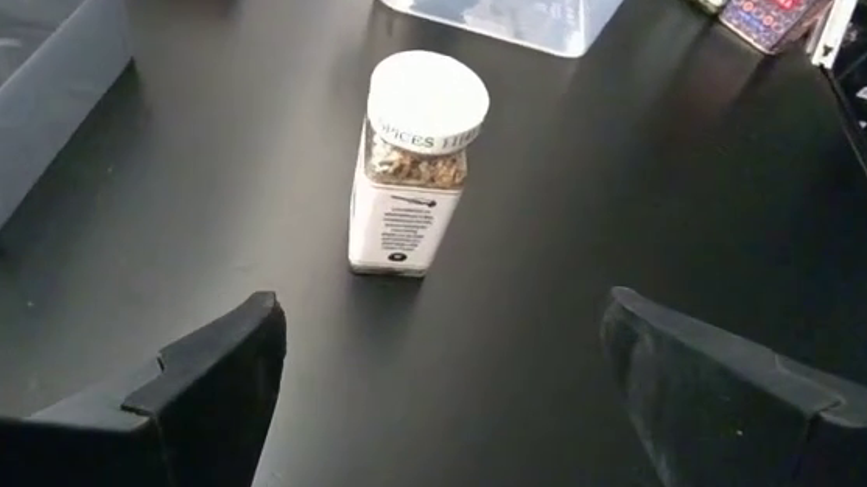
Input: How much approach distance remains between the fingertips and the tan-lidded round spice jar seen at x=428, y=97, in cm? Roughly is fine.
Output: 9 cm
